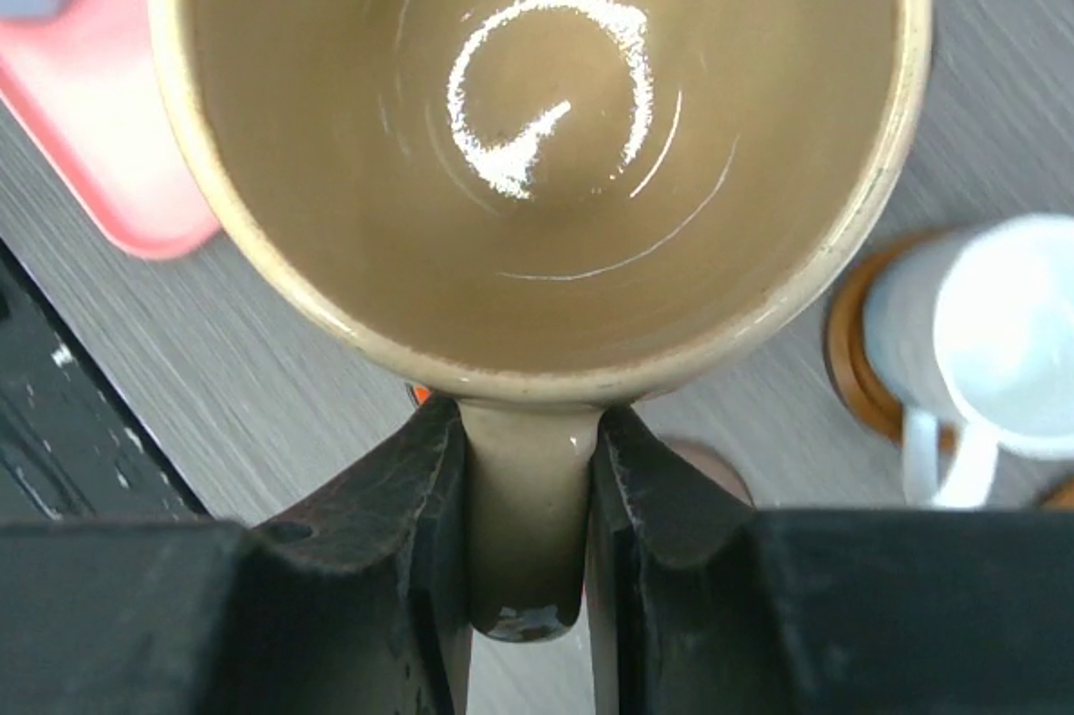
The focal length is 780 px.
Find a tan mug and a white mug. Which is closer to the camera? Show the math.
Tan mug: pixel (542, 69), depth ≈ 16.3 cm
White mug: pixel (1015, 322), depth ≈ 36.7 cm
Depths: 16.3 < 36.7
Closer to the camera: tan mug
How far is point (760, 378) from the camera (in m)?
0.391
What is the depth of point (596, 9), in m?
0.159
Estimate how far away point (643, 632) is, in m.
0.069
